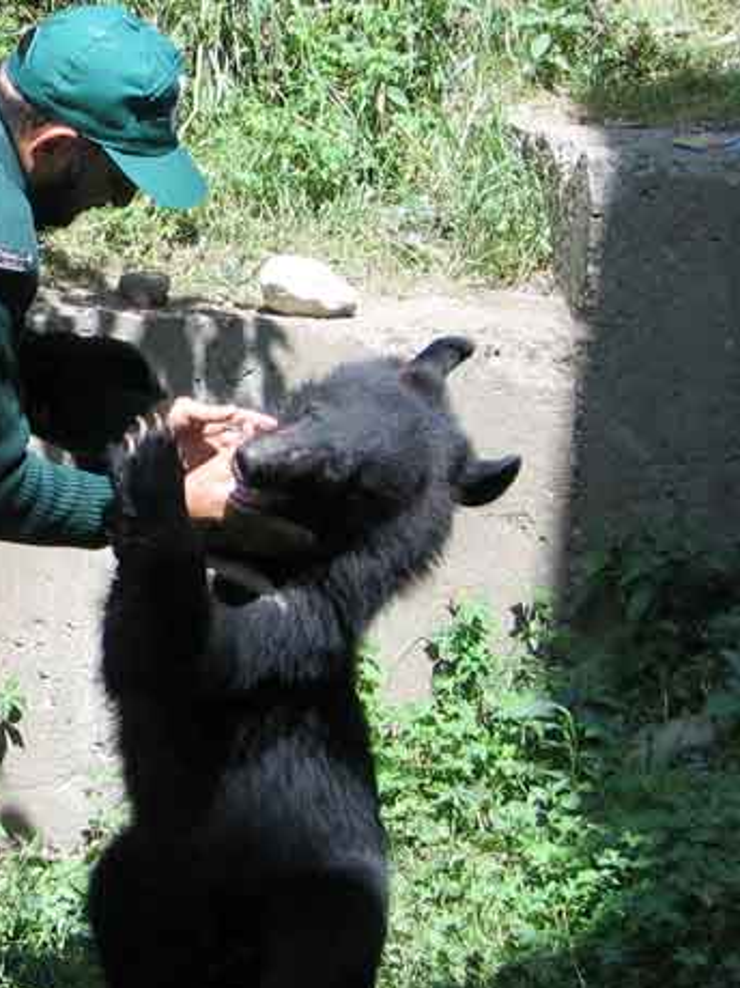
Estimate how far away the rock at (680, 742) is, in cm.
632.8
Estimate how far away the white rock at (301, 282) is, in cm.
659.4
